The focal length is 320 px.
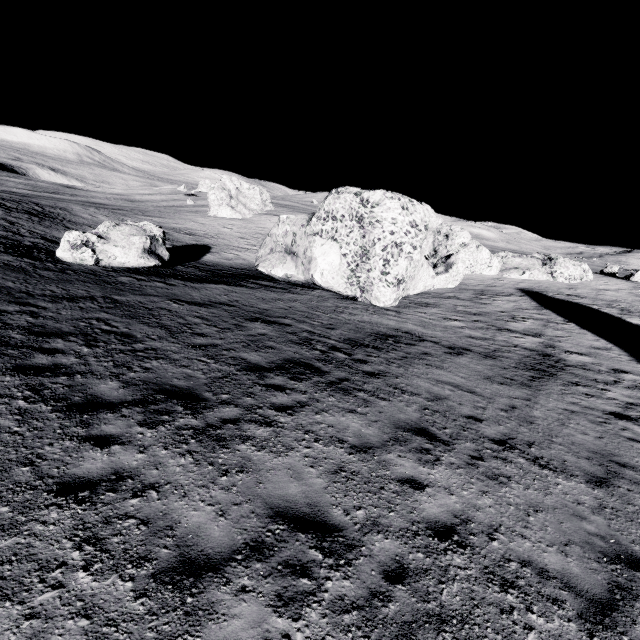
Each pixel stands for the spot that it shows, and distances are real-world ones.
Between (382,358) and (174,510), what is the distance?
362 inches

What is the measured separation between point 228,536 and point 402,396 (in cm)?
659

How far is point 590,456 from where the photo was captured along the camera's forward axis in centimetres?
877

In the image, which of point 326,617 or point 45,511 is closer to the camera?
point 326,617

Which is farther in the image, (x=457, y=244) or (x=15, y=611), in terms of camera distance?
(x=457, y=244)

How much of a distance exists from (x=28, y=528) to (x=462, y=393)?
11.0 m

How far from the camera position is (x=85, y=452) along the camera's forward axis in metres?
5.36

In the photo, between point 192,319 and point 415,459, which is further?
point 192,319

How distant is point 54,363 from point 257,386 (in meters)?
4.82

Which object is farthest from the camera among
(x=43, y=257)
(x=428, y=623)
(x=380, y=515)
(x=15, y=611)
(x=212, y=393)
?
(x=43, y=257)

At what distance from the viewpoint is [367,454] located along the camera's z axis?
6867mm

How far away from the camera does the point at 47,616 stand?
3.31 metres

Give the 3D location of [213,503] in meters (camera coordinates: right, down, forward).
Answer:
(-1.65, 2.84, 4.96)

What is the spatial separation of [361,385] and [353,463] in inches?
142

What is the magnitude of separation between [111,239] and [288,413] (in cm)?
1786

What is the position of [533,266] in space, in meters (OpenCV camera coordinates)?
(23.81, -5.97, 35.69)

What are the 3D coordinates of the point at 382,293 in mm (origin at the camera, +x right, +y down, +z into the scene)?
(4028, -1708, 20625)

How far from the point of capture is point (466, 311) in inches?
936

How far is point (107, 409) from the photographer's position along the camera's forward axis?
6477 mm

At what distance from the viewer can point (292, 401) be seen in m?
8.24

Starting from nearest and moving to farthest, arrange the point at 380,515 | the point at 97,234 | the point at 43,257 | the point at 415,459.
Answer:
the point at 380,515 < the point at 415,459 < the point at 43,257 < the point at 97,234

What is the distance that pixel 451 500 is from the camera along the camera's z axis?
20.1 ft

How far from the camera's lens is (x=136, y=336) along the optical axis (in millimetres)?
10039
